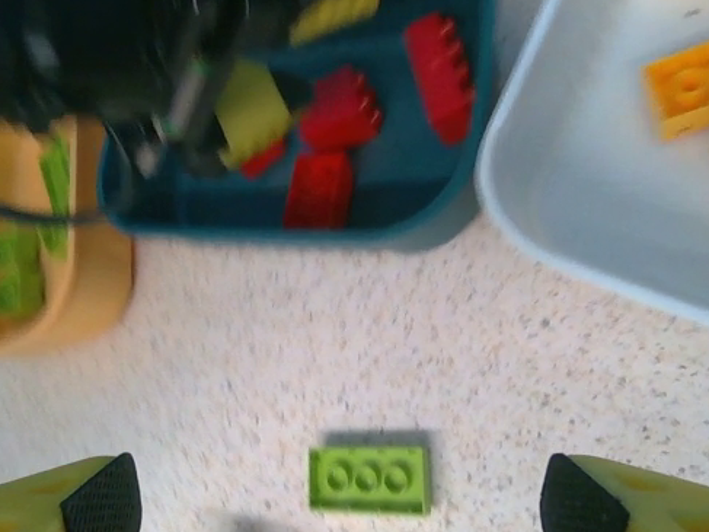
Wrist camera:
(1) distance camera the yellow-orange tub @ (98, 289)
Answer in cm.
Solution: 37
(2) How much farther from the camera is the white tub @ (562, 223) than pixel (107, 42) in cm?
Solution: 11
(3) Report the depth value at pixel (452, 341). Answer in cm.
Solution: 30
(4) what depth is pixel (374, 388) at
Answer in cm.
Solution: 31
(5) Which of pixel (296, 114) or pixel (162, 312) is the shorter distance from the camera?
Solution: pixel (296, 114)
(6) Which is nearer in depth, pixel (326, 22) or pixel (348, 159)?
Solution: pixel (326, 22)
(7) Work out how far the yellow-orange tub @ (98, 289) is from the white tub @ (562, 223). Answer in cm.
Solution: 29
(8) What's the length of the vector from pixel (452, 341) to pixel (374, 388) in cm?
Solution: 5
